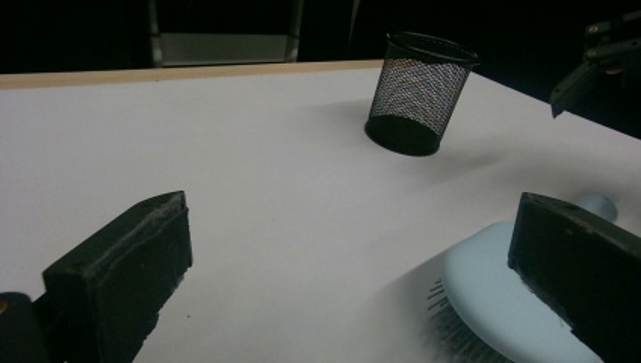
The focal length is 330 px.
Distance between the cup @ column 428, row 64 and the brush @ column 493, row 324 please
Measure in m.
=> 0.217 m
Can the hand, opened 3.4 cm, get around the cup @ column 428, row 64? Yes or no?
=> No
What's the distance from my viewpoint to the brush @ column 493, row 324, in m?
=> 0.136 m
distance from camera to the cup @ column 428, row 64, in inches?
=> 11.1 in
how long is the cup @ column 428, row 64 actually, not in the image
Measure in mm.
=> 120 mm
